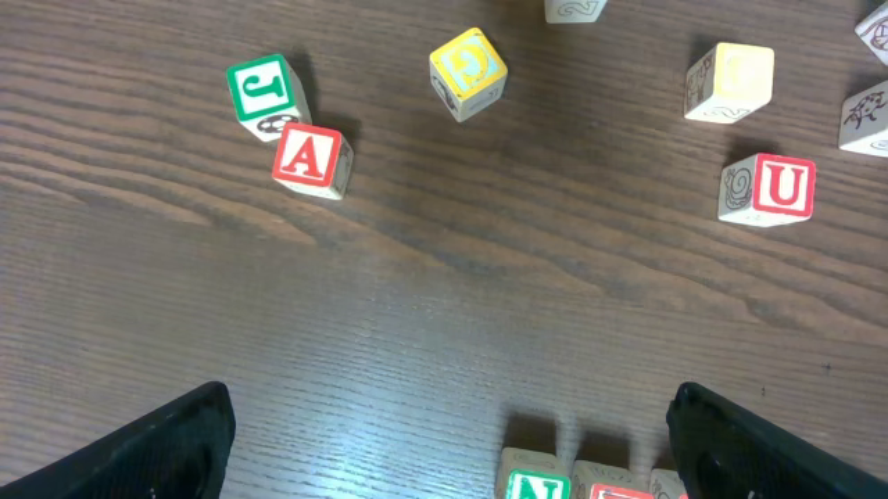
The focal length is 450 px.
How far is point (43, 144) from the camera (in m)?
0.254
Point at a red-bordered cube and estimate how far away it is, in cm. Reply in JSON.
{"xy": [315, 154], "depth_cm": 22.3}
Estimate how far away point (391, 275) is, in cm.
24.8
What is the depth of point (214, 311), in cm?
24.6
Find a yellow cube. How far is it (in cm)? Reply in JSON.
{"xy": [731, 75], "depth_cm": 22.6}
